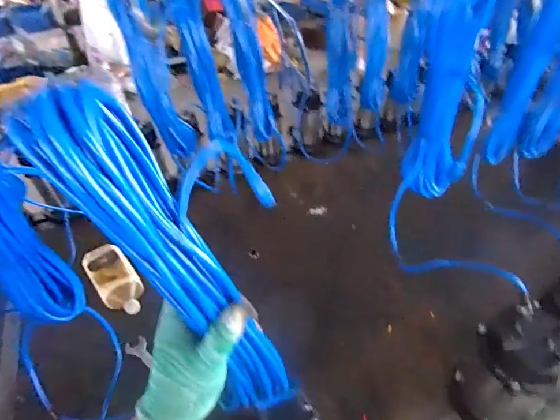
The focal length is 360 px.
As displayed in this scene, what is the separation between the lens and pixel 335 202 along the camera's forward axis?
45.55 inches

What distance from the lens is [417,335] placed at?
2.513 feet

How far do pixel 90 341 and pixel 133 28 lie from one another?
0.84 m

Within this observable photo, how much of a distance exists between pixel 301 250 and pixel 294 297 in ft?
0.48

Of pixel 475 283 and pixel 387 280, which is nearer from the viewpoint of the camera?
pixel 475 283

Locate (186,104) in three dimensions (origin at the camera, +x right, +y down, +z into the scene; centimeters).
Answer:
(-26.5, -30.5, 108.7)

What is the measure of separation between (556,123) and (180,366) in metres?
0.84

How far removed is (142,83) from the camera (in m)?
0.75

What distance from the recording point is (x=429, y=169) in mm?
669

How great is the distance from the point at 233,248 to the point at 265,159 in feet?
1.42

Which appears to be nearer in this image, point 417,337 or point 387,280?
point 417,337

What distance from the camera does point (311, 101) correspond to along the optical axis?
1.24 m

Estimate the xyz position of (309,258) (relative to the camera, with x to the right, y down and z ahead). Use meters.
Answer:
(0.089, 0.141, 1.030)

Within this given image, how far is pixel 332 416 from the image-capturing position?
694mm

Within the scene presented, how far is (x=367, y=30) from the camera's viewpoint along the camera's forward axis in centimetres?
83.8

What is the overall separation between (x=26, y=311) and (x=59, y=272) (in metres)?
0.06

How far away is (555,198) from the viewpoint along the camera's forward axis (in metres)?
0.93

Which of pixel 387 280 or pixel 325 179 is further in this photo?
pixel 325 179

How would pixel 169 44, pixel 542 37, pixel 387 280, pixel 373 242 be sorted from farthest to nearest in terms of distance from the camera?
pixel 373 242
pixel 387 280
pixel 169 44
pixel 542 37

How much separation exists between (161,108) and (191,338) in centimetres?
57.5

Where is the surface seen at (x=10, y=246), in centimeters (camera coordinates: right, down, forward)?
(-32.1, 4.4, 46.3)

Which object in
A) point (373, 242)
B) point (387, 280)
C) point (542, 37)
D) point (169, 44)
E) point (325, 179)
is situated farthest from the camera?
point (325, 179)

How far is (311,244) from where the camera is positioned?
3.451ft
